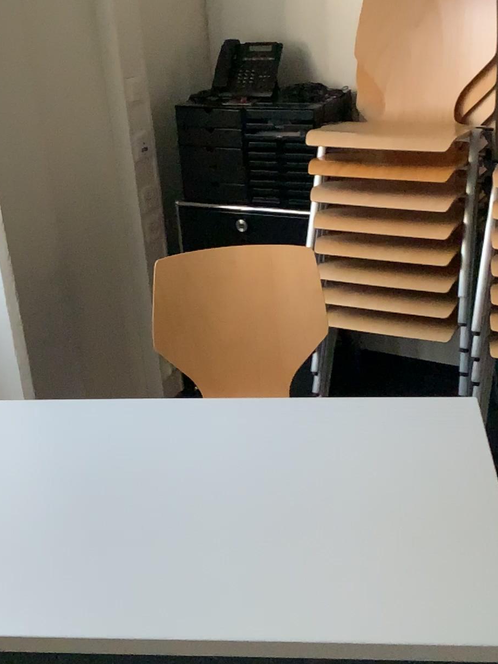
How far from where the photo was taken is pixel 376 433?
147 centimetres

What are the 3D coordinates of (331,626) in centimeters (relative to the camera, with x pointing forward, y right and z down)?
(109, 10, 36)

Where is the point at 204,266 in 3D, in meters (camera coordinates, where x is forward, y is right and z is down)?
(2.16, -0.11, -0.16)

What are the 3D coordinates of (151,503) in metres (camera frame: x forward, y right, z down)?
(1.36, -0.15, 0.26)

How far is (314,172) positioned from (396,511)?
1.30 m

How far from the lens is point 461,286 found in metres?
2.42

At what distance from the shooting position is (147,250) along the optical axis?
9.80 feet

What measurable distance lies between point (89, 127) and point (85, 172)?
140 mm

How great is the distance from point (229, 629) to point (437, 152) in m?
1.57

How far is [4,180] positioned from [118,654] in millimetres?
1576

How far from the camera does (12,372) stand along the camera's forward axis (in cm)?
259

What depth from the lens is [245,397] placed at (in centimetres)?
220

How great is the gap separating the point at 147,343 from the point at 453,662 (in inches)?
88.2

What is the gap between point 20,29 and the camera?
2.35 meters

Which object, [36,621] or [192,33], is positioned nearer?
[36,621]

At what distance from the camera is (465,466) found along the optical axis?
1369 millimetres

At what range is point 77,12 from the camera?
2.54 metres

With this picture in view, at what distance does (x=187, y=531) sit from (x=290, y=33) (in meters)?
2.08

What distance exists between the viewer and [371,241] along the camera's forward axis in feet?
8.26
